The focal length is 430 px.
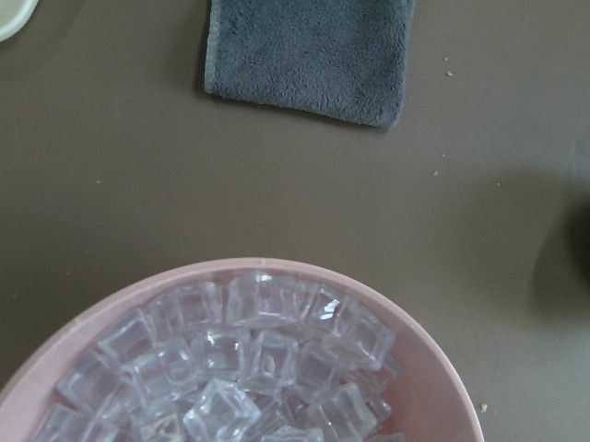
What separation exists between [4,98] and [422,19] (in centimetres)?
26.3

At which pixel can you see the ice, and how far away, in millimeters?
(248, 360), 197 millimeters

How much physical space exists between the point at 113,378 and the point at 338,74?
0.206 metres

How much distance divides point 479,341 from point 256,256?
160 mm

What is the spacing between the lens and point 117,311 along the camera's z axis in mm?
174

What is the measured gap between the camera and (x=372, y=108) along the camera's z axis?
26.2 centimetres

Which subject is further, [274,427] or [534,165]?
[534,165]

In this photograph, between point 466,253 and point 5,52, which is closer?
point 5,52

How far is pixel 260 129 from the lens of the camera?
0.867ft

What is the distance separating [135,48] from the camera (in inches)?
9.94

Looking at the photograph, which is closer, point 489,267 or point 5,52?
point 5,52

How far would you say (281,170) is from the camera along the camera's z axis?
26.6 centimetres

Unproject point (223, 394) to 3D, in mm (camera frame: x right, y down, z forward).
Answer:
(-34, 82, 198)

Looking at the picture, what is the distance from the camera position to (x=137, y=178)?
9.85 inches

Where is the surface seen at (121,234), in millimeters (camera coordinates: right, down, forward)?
(-101, 9, 247)

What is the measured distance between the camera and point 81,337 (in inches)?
6.79

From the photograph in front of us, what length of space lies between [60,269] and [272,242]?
0.121 m

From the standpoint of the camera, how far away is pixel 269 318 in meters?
0.190
